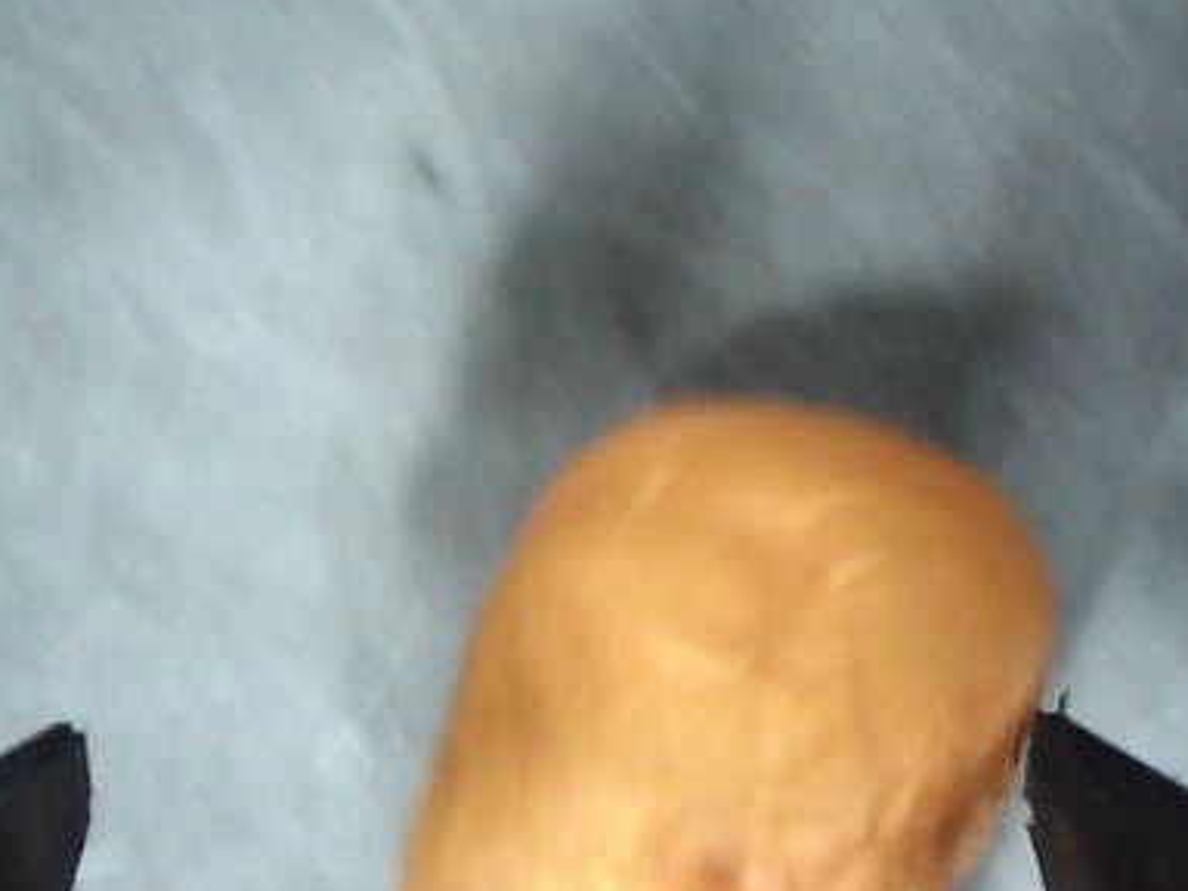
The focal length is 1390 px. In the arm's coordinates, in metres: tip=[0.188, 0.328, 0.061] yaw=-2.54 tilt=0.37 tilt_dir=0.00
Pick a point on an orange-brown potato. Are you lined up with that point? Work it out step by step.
Orange-brown potato: pixel (716, 784)
Where the gripper would land: (568, 766)
Offset right in the picture ~ 0.015 m
Offset up in the picture ~ 0.004 m
Picture right, in the arm's axes = (cos(yaw), sin(yaw)) = (cos(-2.54), sin(-2.54)) = (-0.824, -0.566)
Picture up, in the arm's axes = (-sin(yaw), cos(yaw)) = (0.566, -0.824)
Move = offset right * picture right + offset up * picture up = 0.015 * (-0.824, -0.566) + 0.004 * (0.566, -0.824) = (-0.010, -0.012) m
New position = tip + move = (0.188, 0.328) + (-0.010, -0.012) = (0.178, 0.316) m
Length of the move = sqrt((-0.010)**2 + (-0.012)**2) = 0.016 m
Lined up (within 0.02 m)? 0.016 < 0.02, so yes
